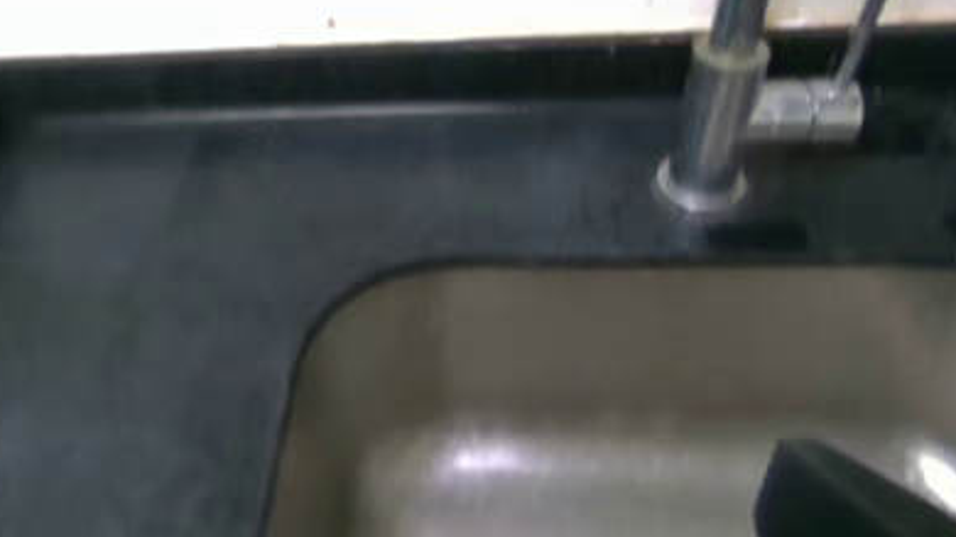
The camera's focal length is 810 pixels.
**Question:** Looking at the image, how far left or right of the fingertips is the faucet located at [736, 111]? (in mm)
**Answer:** The arm's lateral step to align the jaws with the faucet located at [736, 111] is 187 mm to the right.

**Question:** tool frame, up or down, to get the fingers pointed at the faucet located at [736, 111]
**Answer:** To aim directly at the faucet located at [736, 111], the end effector must shift, in its own frame, down.

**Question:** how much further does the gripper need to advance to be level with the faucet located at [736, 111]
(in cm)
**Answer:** Projected onto the approach axis, the distance from the fingertips to the faucet located at [736, 111] comes to 32.2 cm.

